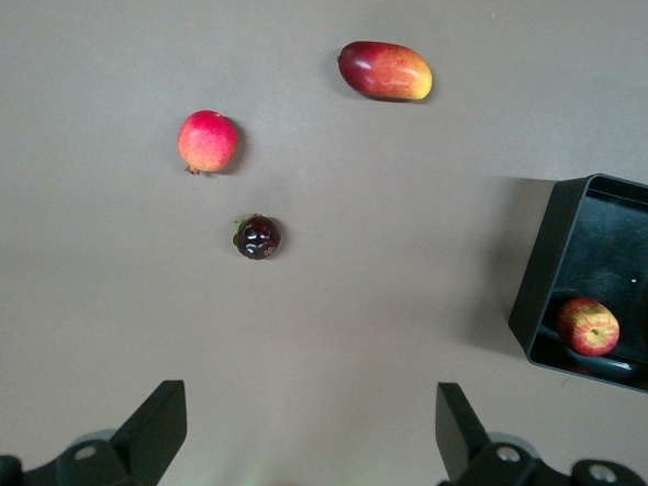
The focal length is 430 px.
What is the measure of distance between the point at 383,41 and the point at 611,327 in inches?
18.90

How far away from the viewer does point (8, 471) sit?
0.099 meters

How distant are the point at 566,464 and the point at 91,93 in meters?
0.896

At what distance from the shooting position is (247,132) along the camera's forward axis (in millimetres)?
598

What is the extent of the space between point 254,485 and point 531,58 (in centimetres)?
76.1

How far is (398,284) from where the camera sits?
2.021 ft

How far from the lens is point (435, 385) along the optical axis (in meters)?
0.637

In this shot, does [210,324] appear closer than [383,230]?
No

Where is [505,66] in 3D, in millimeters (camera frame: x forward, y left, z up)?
(554, -241, 234)

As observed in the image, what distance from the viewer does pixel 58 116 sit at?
2.023 feet

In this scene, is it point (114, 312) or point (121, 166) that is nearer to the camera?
point (121, 166)

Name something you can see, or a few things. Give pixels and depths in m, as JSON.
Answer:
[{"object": "pinkish-red round fruit", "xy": [207, 140], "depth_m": 0.538}, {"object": "apple", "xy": [587, 326], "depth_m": 0.538}, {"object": "oblong red-yellow mango", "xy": [386, 70], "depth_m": 0.517}, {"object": "small dark round fruit", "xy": [257, 237], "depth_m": 0.574}, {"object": "box", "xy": [539, 289], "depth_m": 0.531}]

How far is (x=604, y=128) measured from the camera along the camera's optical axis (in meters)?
0.557

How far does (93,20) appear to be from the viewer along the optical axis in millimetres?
589

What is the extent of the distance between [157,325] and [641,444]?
0.762m

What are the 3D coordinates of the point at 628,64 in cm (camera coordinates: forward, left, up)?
(54.0, -39.9, 23.4)

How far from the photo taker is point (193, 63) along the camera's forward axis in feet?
1.929
